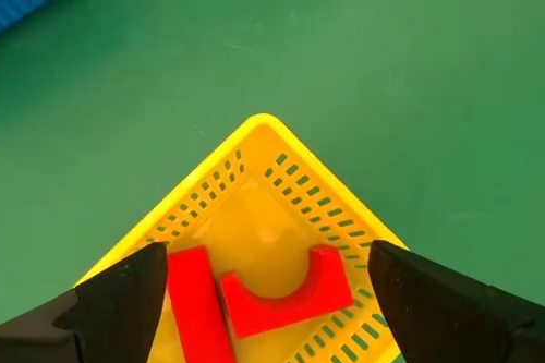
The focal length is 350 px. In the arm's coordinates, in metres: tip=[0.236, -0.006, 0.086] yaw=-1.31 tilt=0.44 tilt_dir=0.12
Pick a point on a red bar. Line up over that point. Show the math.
Red bar: at (203, 326)
Spot straight below the gripper: (243, 247)
Gap right in the picture ≈ -0.022 m
Gap up in the picture ≈ -0.041 m
Picture right, in the arm's axes = (cos(yaw), sin(yaw)) = (cos(-1.31), sin(-1.31)) = (0.258, -0.966)
Picture up, in the arm's axes = (-sin(yaw), cos(yaw)) = (0.966, 0.258)
Move = gap right × picture right + gap up × picture up = -0.022 × (0.258, -0.966) + (-0.041) × (0.966, 0.258) = (-0.045, 0.011) m
Target = tip + move = (0.236, -0.006) + (-0.045, 0.011) = (0.191, 0.005) m
Distance to move = √((-0.045)² + 0.011²) = 0.046 m
Lined up before the move (within 0.02 m)? 0.046 ≥ 0.02, so no
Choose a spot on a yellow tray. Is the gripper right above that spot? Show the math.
Yellow tray: at (266, 142)
Spot straight below the gripper: (243, 247)
Gap right in the picture ≈ 0.007 m
Gap up in the picture ≈ 0.049 m
Picture right, in the arm's axes = (cos(yaw), sin(yaw)) = (cos(-1.31), sin(-1.31)) = (0.258, -0.966)
Picture up, in the arm's axes = (-sin(yaw), cos(yaw)) = (0.966, 0.258)
Move = gap right × picture right + gap up × picture up = 0.007 × (0.258, -0.966) + 0.049 × (0.966, 0.258) = (0.049, 0.006) m
Target = tip + move = (0.236, -0.006) + (0.049, 0.006) = (0.285, 0.000) m
Distance to move = √(0.049² + 0.006²) = 0.049 m
Lined up (within 0.02 m)? 0.049 ≥ 0.02, so no
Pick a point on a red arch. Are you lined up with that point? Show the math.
Red arch: at (286, 300)
Spot straight below the gripper: (243, 247)
Gap right in the picture ≈ 0.021 m
Gap up in the picture ≈ -0.027 m
Picture right, in the arm's axes = (cos(yaw), sin(yaw)) = (cos(-1.31), sin(-1.31)) = (0.258, -0.966)
Picture up, in the arm's axes = (-sin(yaw), cos(yaw)) = (0.966, 0.258)
Move = gap right × picture right + gap up × picture up = 0.021 × (0.258, -0.966) + (-0.027) × (0.966, 0.258) = (-0.021, -0.027) m
Target = tip + move = (0.236, -0.006) + (-0.021, -0.027) = (0.215, -0.033) m
Distance to move = √((-0.021)² + (-0.027)²) = 0.034 m
Lined up (within 0.02 m)? 0.034 ≥ 0.02, so no
